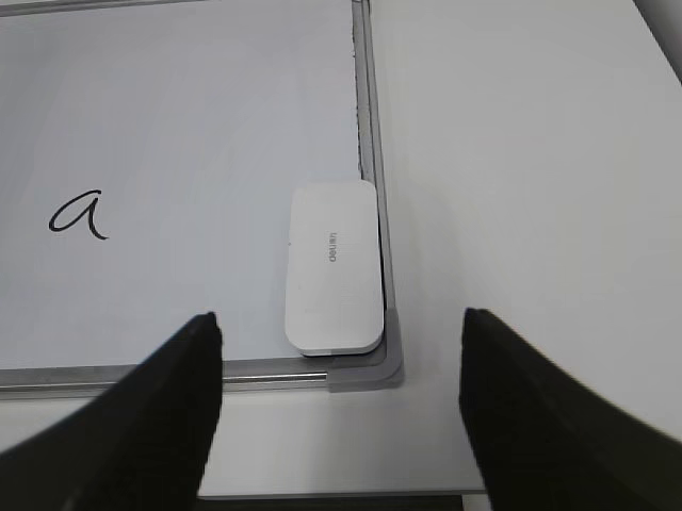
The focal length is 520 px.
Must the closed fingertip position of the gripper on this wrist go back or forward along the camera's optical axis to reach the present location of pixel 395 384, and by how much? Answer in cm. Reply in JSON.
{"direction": "forward", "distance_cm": 21.6}

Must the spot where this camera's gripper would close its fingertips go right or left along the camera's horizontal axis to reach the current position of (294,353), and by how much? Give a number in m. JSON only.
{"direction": "left", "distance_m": 0.031}

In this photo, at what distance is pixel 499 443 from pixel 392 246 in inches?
11.81

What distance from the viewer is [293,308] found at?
33.3cm

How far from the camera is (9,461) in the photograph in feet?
0.216

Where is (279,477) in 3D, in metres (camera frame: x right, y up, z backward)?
(-0.038, -0.144, -0.313)

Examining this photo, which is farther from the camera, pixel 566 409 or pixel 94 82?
pixel 94 82

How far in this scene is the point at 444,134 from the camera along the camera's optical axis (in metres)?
0.459

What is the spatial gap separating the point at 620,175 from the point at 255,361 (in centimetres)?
31.6

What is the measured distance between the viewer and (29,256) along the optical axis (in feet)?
1.343

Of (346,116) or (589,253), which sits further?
(346,116)

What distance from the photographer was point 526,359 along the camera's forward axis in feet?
0.313

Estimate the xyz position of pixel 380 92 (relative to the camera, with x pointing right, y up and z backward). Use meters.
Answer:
(0.036, 0.137, -0.498)

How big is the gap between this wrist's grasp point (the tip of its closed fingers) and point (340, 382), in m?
0.217

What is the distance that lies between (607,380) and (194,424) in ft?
0.997

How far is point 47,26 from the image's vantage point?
0.593 m

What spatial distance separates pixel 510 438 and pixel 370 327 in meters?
0.231

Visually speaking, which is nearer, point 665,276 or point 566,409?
point 566,409

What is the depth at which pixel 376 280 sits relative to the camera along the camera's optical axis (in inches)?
13.45

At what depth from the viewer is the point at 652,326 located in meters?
0.346

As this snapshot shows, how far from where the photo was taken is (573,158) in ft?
1.418

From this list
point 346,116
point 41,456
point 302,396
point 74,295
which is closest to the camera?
point 41,456

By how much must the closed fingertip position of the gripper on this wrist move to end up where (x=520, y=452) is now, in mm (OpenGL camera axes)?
(31, -11, 32)

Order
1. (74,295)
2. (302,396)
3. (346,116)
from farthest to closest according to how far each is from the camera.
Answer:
(346,116) > (74,295) > (302,396)

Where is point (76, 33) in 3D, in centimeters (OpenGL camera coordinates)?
(-29.4, 22.3, -58.0)

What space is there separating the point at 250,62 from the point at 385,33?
0.143 metres

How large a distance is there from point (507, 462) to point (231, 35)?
1.798 feet
